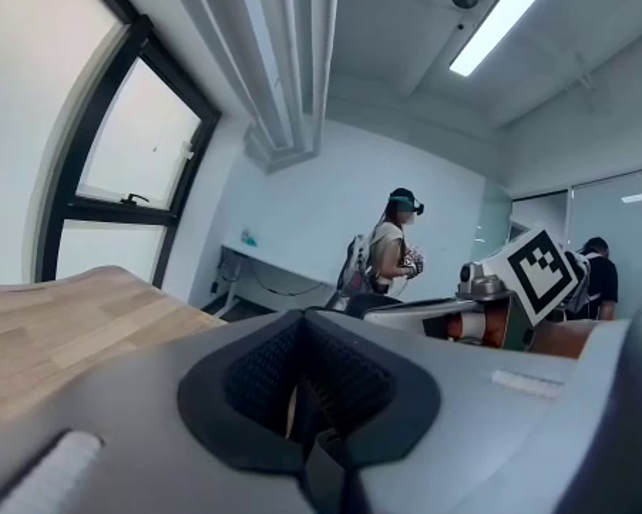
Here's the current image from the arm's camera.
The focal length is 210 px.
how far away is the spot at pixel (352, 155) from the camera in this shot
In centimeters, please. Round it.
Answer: 230 cm
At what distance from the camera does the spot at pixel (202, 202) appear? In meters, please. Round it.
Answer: 1.35 m
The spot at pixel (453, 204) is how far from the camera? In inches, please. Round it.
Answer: 94 in
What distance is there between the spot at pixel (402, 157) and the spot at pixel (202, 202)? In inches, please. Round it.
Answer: 88 in
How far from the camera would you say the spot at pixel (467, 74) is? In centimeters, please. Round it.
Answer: 123 cm
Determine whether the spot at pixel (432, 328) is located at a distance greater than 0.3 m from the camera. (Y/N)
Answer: N
